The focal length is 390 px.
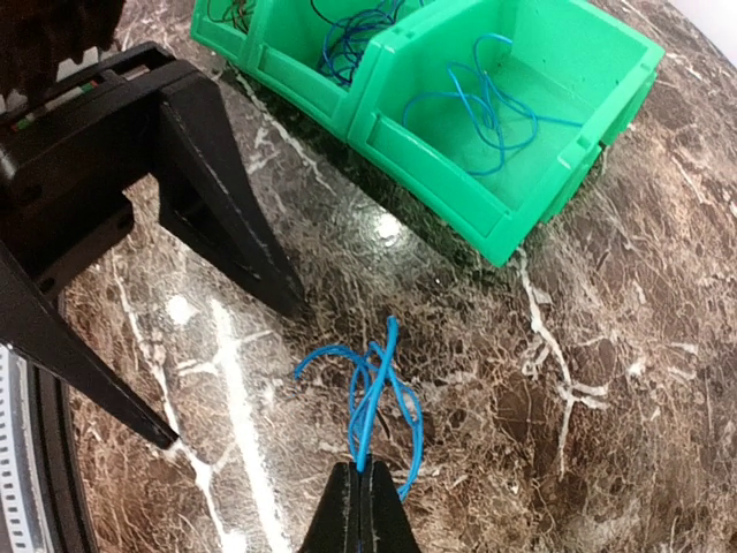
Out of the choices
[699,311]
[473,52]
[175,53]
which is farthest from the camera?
[175,53]

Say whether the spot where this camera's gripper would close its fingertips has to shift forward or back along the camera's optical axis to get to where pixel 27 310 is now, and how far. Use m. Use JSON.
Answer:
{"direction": "back", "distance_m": 0.028}

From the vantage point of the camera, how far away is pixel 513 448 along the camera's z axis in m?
0.187

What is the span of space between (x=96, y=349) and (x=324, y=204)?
0.201 metres

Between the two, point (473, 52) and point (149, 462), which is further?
point (473, 52)

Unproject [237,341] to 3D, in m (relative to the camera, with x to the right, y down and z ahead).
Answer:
(-0.073, 0.039, 0.232)

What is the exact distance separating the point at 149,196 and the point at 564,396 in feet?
1.078

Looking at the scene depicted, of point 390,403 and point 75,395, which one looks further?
point 75,395

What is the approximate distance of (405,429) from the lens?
20.0cm

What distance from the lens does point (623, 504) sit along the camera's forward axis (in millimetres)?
162

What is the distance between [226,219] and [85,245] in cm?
6.1

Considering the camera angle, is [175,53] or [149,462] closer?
[149,462]

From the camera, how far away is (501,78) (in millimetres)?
266

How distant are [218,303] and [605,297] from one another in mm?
241

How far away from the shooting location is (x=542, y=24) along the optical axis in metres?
0.225

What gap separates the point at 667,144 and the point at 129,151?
343 mm

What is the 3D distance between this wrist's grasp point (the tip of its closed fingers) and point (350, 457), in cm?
11.6

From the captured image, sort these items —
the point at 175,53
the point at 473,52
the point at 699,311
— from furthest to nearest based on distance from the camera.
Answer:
the point at 175,53 > the point at 473,52 > the point at 699,311

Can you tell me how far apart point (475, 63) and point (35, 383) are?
0.430 metres

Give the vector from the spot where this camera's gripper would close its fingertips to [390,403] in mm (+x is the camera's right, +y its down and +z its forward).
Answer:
(18, 16, 113)

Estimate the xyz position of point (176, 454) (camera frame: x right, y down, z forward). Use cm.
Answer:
(-11.3, 11.1, 21.3)

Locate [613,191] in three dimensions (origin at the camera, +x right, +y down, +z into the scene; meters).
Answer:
(0.173, -0.058, 0.226)

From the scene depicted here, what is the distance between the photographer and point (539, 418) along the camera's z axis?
190 millimetres

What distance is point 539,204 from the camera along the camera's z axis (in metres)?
0.168

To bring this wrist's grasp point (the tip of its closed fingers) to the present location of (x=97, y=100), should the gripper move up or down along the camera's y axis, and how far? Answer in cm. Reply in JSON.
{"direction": "up", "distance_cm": 10.2}

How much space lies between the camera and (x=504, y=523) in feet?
0.568

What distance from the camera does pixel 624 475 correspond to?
168 mm
